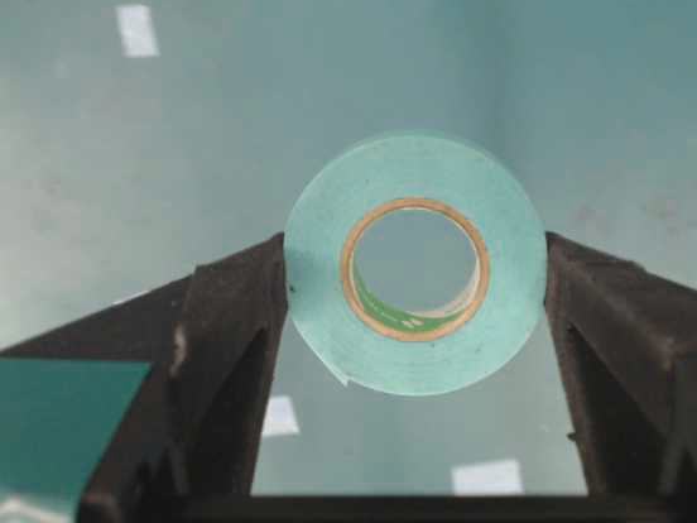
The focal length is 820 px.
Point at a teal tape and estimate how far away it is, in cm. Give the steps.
Position in the image: (388, 168)
Edge pixels: (415, 133), (415, 394)
Size in pixels = 394 - 133 = 261 px
Actual size ≈ 5.2 cm
Depth = focal length · actual size / size in pixels = 820 · 5.2 / 261 = 16.3 cm
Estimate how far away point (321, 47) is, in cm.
29.8
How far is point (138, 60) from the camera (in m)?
0.299
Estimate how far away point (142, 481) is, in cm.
8.6
